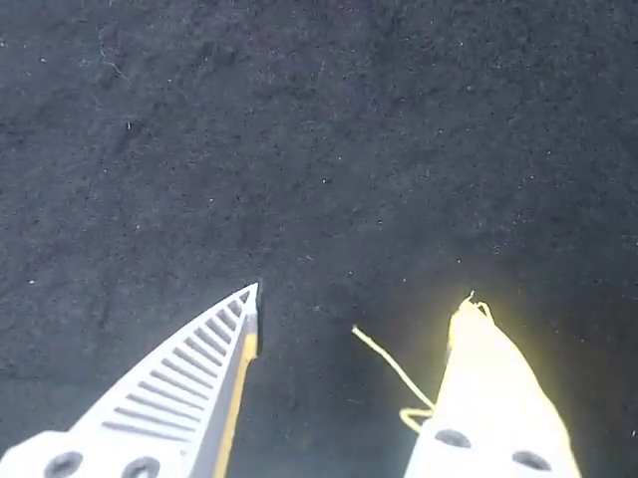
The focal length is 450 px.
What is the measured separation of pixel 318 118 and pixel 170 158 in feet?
0.210

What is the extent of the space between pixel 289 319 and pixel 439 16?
5.64 inches

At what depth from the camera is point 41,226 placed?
0.608ft

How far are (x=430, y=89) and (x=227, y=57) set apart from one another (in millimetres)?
87

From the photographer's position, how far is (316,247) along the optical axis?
0.602 feet

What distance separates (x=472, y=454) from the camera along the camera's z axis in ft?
0.237

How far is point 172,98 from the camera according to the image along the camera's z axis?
0.632 feet

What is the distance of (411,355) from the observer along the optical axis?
17.8 cm

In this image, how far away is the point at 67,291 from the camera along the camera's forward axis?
0.182m

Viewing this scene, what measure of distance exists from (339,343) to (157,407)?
10.2 cm

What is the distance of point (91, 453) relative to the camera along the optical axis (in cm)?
7.1

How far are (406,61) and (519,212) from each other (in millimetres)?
79

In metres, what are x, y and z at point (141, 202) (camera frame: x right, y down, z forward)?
(-0.068, -0.012, 0.186)

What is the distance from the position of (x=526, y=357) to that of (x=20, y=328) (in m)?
0.199

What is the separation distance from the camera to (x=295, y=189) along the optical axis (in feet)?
0.612

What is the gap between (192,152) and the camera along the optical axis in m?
0.189

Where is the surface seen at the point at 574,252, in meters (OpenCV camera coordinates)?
(0.107, 0.008, 0.183)

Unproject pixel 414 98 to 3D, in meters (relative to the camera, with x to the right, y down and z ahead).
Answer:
(0.045, -0.057, 0.191)
